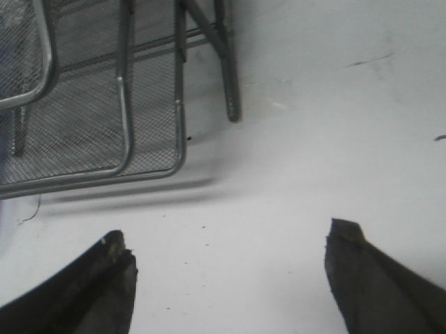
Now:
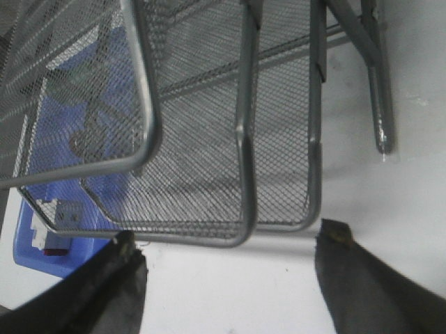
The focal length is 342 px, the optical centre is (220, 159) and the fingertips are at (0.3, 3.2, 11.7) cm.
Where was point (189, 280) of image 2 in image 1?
[76, 242]
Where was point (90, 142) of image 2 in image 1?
out of view
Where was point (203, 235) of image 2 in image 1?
[90, 170]
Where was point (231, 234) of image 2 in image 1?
[114, 165]
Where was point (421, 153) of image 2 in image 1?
[256, 120]
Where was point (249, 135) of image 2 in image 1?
[126, 82]
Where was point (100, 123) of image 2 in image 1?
out of view
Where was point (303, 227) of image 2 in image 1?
[174, 171]
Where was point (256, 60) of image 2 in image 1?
[131, 42]
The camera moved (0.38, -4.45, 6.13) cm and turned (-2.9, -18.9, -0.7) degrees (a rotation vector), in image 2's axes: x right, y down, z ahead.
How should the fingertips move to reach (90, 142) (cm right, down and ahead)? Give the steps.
Match in image 1: out of view, so can't triangulate
Depth ≈ 16.4 cm
Right of the camera = (x - centre x) · depth / focal length = (90 - 220) · 16.4 / 342 = -6.2 cm
Down from the camera = (y - centre y) · depth / focal length = (142 - 159) · 16.4 / 342 = -0.8 cm
Offset = (right, down, depth) - fingertips = (-6.2, -0.8, 16.4) - (0.3, 3.2, 11.7) = (-6.5, -4.0, 4.7) cm
Would the fingertips close on that exact spot? no
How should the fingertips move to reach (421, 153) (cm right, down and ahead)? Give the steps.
Match in image 1: (256, 120)
Lens distortion: small
Without the rotation = (256, 120) rotated by (2.9, 18.9, 0.7) degrees = (380, 99)
Disparity in y = 99 - 153 = -54 px
Pixels from centre = 99 - 159 = -60 px
Depth = (focal length · move down - pixels from centre · move ahead) / disparity = (342 · (-4.45) - (-60) · 6.13) / (-54) = (-1521.9 - (-367.8)) / (-54) = -1154.1 / (-54) = 21.4 cm
Right of the camera = (x - centre x) · depth / focal length = (421 - 220) · 21.4 / 342 = 12.6 cm
Down from the camera = (y - centre y) · depth / focal length = (153 - 159) · 21.4 / 342 = -0.4 cm
Offset = (right, down, depth) - fingertips = (12.6, -0.4, 21.4) - (0.3, 3.2, 11.7) = (12.3, -3.6, 9.7) cm
Would the fingertips close on that exact spot? no
